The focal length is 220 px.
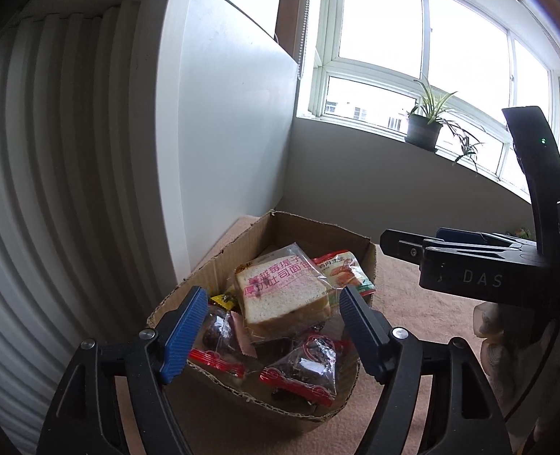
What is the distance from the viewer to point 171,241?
0.780ft

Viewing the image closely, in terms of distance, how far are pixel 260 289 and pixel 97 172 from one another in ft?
0.848

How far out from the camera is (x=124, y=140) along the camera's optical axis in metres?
0.180

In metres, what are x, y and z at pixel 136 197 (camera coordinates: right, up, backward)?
(-0.163, 0.035, -0.214)

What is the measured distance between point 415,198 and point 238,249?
0.760 meters

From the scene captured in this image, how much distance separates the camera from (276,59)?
0.422 m

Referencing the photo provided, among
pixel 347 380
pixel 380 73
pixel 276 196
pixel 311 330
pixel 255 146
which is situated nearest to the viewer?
pixel 347 380

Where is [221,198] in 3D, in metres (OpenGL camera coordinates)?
(-0.099, 0.049, -0.367)

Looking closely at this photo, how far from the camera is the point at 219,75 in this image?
0.246 meters

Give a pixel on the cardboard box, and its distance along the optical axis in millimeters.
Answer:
[219,275], 252 millimeters

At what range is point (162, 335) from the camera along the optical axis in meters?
0.072

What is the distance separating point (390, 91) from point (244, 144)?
1376 millimetres

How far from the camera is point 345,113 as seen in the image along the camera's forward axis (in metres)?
1.350

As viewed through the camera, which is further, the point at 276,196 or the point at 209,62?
the point at 276,196

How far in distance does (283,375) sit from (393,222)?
0.827 m

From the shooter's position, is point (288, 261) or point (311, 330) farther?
point (288, 261)

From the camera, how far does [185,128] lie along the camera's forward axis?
0.218m

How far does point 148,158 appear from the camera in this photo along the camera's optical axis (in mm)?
182
